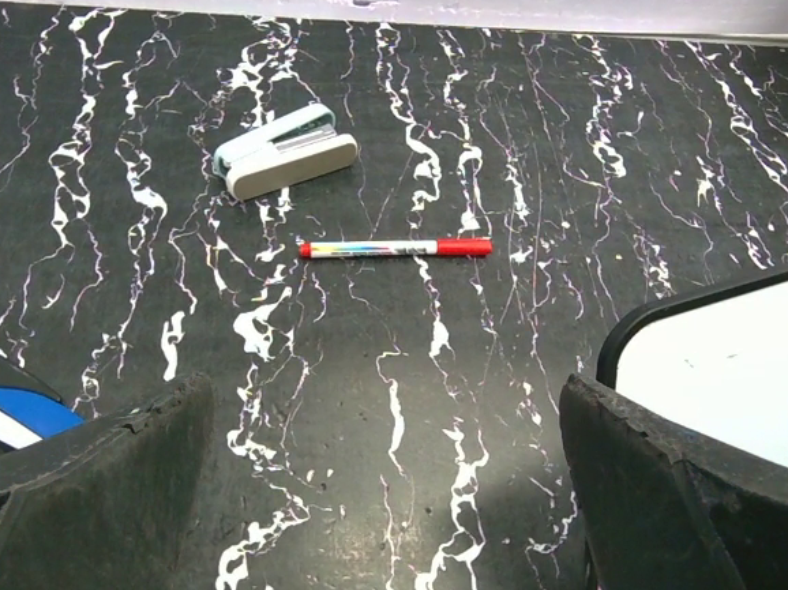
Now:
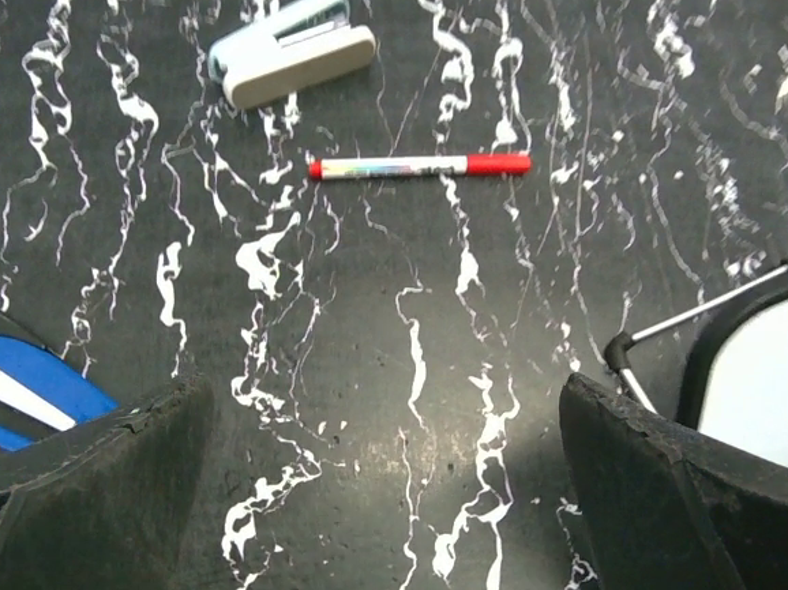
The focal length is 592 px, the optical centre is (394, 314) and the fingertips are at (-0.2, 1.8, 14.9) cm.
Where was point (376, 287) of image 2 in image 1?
[359, 351]
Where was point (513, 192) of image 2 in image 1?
[477, 271]
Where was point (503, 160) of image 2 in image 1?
[469, 243]
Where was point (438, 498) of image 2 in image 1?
[417, 539]
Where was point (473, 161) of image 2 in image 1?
[443, 244]
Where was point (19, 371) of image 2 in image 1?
[34, 421]
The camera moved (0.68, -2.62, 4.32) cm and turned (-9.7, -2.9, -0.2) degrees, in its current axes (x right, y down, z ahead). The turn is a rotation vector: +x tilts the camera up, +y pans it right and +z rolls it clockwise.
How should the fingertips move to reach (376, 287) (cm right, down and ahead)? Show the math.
In image 1: (359, 351)
Lens distortion: small
With the camera's turn undone = (359, 351) rotated by (9.7, 2.9, 0.2) degrees = (389, 250)
Shift in y = 250 - 287 = -37 px
Pixels from centre = 250 - 314 = -64 px
Depth = (focal length * move down - pixels from centre * move ahead) / shift = (592 * (-2.62) - (-64) * 4.32) / (-37) = (-1551.04 - (-276.48)) / (-37) = -1274.56 / (-37) = 34.4 cm
Right of the camera = (x - centre x) * depth / focal length = (376 - 394) * 34.4 / 592 = -1.0 cm
Down from the camera = (y - centre y) * depth / focal length = (287 - 314) * 34.4 / 592 = -1.6 cm
Offset = (right, down, depth) - fingertips = (-1.0, -1.6, 34.4) - (-0.2, 1.8, 14.9) = (-0.8, -3.4, 19.5) cm
If I closed now, would that point be between the fingertips? no
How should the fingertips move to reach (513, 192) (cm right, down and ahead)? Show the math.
In image 1: (477, 271)
Lens distortion: small
With the camera's turn undone = (477, 271) rotated by (9.7, 2.9, 0.2) degrees = (511, 168)
Shift in y = 168 - 192 = -24 px
Pixels from centre = 168 - 314 = -146 px
Depth = (focal length * move down - pixels from centre * move ahead) / shift = (592 * (-2.62) - (-146) * 4.32) / (-24) = (-1551.04 - (-630.72)) / (-24) = -920.32 / (-24) = 38.3 cm
Right of the camera = (x - centre x) * depth / focal length = (513 - 394) * 38.3 / 592 = 7.7 cm
Down from the camera = (y - centre y) * depth / focal length = (192 - 314) * 38.3 / 592 = -7.9 cm
Offset = (right, down, depth) - fingertips = (7.7, -7.9, 38.3) - (-0.2, 1.8, 14.9) = (7.9, -9.7, 23.4) cm
If I closed now, would that point be between the fingertips? no
